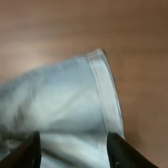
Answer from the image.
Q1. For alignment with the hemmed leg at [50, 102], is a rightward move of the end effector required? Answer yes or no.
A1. no

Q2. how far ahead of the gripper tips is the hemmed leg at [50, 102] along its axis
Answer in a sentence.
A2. I'd say 0.255 metres.

